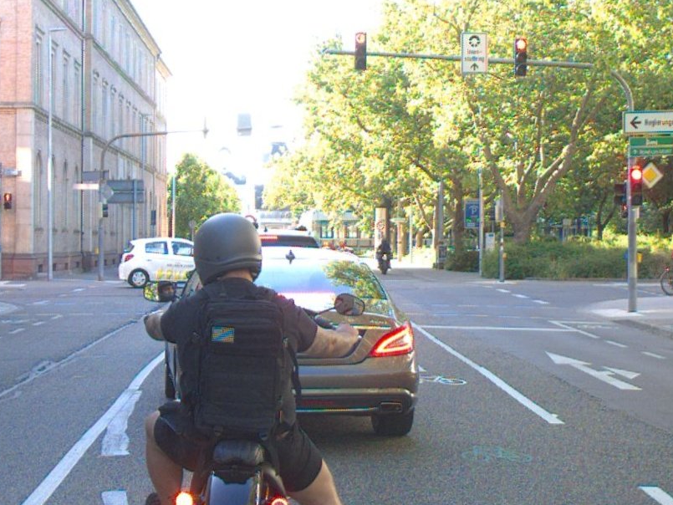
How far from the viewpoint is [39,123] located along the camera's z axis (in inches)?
1941

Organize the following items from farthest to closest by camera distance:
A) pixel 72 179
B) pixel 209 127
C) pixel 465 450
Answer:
pixel 72 179 → pixel 209 127 → pixel 465 450

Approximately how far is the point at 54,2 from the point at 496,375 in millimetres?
41369

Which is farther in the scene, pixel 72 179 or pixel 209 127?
pixel 72 179

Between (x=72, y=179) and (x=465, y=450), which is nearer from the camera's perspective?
(x=465, y=450)

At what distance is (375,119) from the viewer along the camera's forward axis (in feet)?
232

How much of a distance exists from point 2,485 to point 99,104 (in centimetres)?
5622

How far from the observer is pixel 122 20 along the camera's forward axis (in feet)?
237

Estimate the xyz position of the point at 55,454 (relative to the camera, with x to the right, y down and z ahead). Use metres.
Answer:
(-2.03, 1.39, 9.72)

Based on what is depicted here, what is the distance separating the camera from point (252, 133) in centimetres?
5182

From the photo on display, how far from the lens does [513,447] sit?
1012 cm

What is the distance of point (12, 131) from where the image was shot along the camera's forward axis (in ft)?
157

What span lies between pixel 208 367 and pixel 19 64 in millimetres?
44744

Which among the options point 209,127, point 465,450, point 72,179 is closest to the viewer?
point 465,450

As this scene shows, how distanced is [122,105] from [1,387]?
59.5 metres

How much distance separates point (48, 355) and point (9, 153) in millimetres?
30998

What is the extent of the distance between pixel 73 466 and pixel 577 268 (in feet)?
149

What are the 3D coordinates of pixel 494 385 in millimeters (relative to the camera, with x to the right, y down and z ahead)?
(1704, 1363, 14658)

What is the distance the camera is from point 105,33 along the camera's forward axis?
217 ft

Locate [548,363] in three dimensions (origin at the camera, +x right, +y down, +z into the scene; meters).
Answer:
(2.72, 1.36, 17.40)

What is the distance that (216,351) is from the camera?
4.89 m

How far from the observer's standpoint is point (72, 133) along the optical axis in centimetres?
5669
